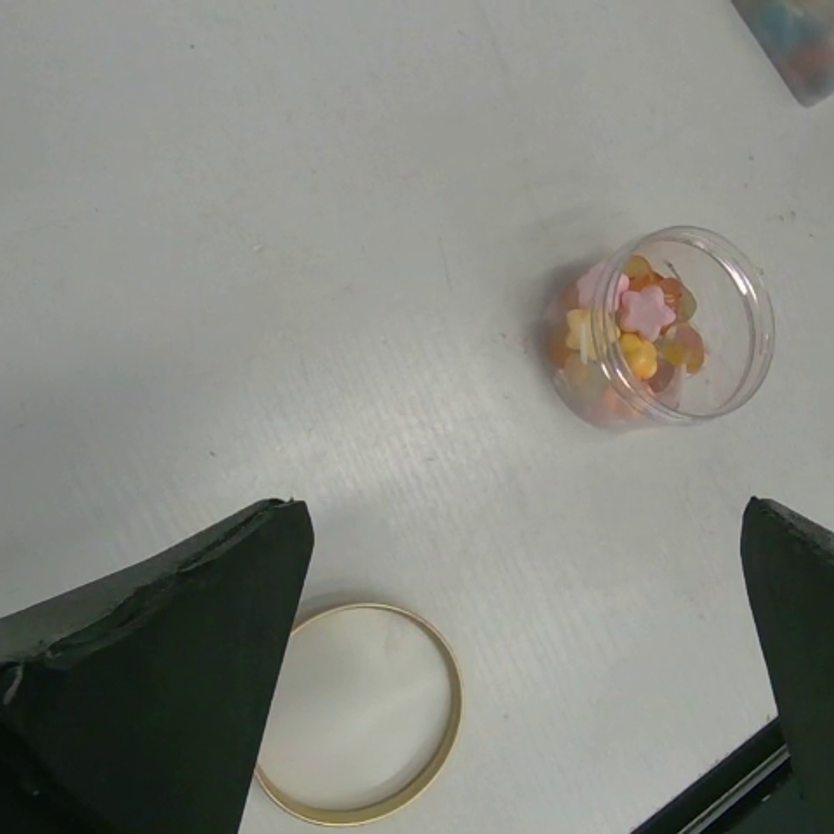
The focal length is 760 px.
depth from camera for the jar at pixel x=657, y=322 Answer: Maybe 32.1 cm.
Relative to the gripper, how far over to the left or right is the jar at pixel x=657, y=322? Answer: It's 5.5 cm right.
